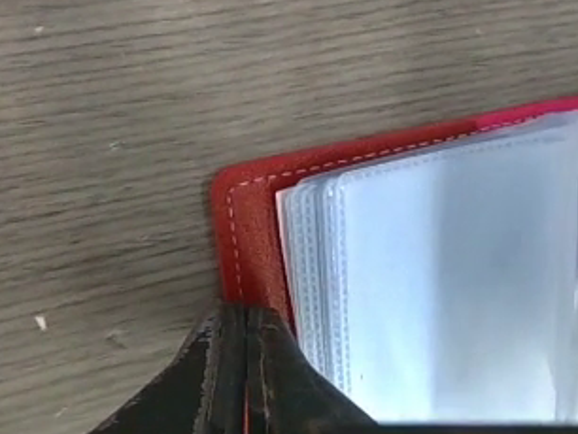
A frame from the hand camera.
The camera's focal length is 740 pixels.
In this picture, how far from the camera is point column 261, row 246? Its depth is about 14.8 centimetres.
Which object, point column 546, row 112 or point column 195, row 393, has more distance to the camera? Probably point column 546, row 112.
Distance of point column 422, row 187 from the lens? That's 15.2 centimetres.
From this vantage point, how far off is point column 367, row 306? Approximately 15.5 centimetres.
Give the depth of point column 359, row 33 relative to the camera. The depth is 14.4 centimetres.
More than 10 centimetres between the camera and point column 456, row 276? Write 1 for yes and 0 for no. 1
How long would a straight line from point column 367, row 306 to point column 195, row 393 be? They're about 6.6 centimetres apart.
